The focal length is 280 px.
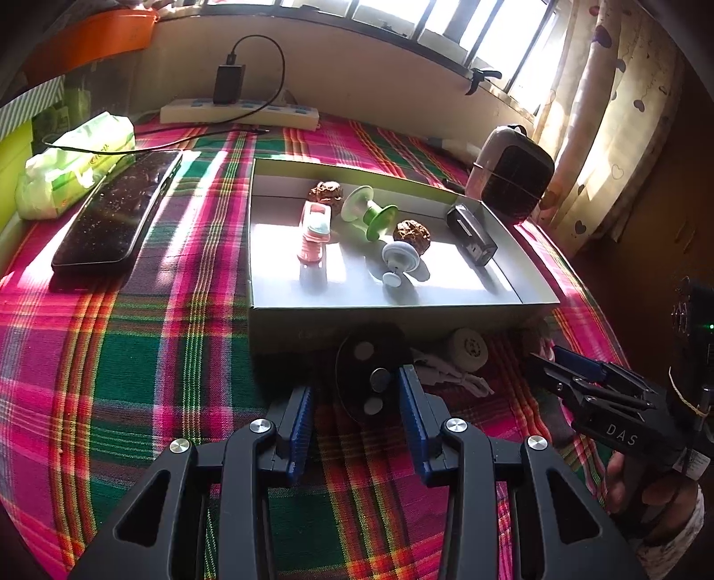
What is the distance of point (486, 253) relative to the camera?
9.18 inches

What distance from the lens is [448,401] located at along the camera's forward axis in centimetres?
14.6

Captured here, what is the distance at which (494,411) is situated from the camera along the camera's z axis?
15.1 centimetres

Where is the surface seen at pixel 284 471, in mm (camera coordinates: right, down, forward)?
(-20, 47, 64)

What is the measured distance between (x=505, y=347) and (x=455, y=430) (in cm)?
14.6

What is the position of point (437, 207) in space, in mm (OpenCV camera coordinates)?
(85, -100, 267)

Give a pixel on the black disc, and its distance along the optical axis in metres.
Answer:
(373,379), 0.116 metres

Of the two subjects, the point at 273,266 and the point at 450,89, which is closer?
the point at 273,266

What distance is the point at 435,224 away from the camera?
0.268 m

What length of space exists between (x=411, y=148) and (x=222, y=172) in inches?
14.97

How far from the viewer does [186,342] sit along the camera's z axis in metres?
0.119

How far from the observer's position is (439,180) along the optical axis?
1.267ft

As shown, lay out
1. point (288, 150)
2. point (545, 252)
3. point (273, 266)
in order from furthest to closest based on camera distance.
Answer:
1. point (545, 252)
2. point (288, 150)
3. point (273, 266)

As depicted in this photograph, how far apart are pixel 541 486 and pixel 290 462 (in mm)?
69

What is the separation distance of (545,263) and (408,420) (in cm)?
38.0

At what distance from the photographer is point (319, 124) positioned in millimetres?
396

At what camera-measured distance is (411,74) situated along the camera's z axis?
1.356 feet

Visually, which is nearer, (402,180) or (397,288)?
(397,288)
